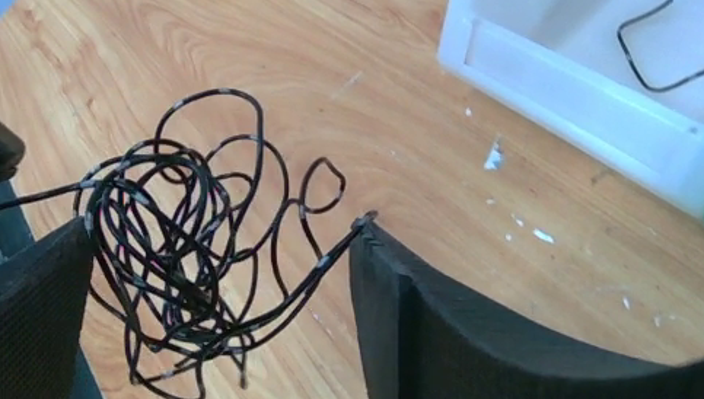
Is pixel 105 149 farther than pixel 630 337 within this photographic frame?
Yes

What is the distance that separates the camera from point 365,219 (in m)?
0.285

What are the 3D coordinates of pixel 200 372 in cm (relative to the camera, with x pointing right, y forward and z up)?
(-7.4, 30.4, -8.4)

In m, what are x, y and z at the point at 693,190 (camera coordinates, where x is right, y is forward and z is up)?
(0.108, 0.222, 0.004)

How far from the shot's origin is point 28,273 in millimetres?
100

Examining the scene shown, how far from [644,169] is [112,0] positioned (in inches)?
16.23

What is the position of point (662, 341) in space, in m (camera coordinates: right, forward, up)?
(0.106, 0.242, -0.049)

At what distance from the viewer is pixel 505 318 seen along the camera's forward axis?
0.095m

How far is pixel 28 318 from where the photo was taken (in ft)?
0.322

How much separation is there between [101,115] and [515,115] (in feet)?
0.925

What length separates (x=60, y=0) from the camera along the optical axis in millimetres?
515

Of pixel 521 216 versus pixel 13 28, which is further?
pixel 13 28

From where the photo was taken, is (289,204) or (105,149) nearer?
(289,204)

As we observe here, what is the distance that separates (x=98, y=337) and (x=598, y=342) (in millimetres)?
252

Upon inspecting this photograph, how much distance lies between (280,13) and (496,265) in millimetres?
212

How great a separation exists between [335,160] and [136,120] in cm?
16.1

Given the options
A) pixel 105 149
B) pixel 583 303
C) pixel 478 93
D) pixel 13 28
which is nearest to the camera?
pixel 583 303

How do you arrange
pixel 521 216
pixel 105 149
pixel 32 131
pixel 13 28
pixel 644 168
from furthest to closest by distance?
pixel 13 28, pixel 32 131, pixel 105 149, pixel 521 216, pixel 644 168

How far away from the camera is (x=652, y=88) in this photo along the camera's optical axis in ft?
0.882

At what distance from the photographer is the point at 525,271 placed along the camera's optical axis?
26.9 centimetres

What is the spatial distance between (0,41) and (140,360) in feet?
1.248

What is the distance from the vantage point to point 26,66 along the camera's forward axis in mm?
495

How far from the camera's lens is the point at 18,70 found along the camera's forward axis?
49.8 centimetres
